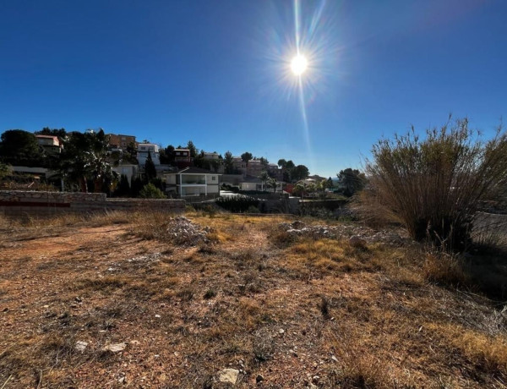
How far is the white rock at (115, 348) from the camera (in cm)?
180.0
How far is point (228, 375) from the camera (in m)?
1.556
